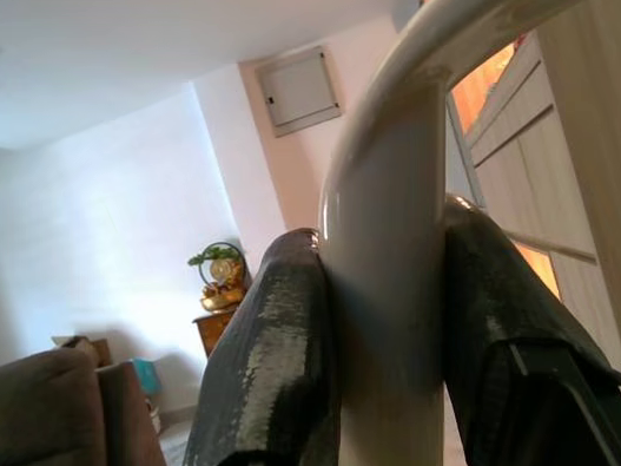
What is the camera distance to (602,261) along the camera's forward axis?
2.975 feet

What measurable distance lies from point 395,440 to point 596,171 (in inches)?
39.22

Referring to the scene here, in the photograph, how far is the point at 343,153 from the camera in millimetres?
68

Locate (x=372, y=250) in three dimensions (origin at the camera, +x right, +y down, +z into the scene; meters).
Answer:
(0.009, 0.003, 0.071)

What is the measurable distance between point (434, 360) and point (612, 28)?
1.057 metres

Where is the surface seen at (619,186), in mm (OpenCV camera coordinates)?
(585, -87, 877)

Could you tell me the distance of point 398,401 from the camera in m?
0.080

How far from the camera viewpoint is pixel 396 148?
0.067 meters

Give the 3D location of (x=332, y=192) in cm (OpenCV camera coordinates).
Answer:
(0.4, -0.6, 7.4)

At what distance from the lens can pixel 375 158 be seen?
6.7 centimetres

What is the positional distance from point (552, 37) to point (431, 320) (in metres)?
1.037

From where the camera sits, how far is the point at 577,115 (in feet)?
3.000

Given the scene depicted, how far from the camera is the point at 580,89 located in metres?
0.914

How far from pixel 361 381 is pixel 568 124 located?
100.4 cm

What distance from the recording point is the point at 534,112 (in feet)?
3.612

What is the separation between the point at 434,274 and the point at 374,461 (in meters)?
0.039

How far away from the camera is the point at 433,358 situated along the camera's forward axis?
0.251 feet

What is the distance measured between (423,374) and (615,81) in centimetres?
104.0
